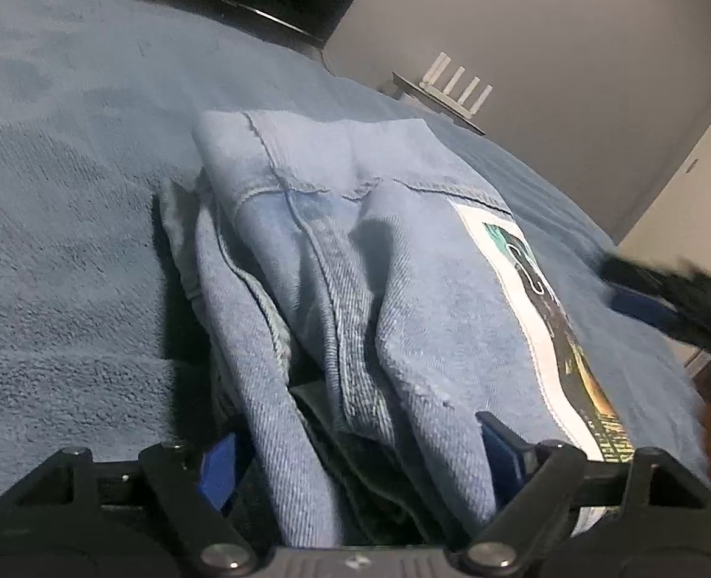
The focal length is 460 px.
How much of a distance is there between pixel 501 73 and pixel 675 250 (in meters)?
1.701

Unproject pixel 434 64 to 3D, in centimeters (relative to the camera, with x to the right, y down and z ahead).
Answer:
(36.0, -103.3, 189.0)

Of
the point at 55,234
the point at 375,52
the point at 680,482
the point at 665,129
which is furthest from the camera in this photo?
the point at 665,129

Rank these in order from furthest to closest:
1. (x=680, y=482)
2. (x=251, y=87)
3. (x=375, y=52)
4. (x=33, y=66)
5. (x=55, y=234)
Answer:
1. (x=375, y=52)
2. (x=251, y=87)
3. (x=33, y=66)
4. (x=55, y=234)
5. (x=680, y=482)

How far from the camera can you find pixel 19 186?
0.177 meters

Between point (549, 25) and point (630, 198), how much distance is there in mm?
1339

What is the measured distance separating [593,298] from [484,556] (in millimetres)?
711

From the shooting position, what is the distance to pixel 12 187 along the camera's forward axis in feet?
0.568

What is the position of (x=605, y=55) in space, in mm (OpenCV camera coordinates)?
(1334, -1289, 1958)

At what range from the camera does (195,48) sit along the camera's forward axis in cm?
48.2

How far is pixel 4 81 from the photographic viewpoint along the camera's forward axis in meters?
0.232

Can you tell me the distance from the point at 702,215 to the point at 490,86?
5.727 feet

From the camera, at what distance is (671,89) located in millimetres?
2119

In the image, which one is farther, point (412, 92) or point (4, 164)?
point (412, 92)

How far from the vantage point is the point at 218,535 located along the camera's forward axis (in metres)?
0.064

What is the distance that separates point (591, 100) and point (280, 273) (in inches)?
101.71

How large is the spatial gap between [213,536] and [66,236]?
0.171 m

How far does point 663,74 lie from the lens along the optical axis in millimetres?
2053

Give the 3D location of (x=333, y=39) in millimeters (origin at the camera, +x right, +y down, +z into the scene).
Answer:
(-91, -1067, 1739)

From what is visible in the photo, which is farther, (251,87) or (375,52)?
(375,52)

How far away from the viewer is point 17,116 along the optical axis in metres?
0.213

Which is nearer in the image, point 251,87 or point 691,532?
point 691,532

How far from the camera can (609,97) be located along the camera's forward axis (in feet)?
6.937
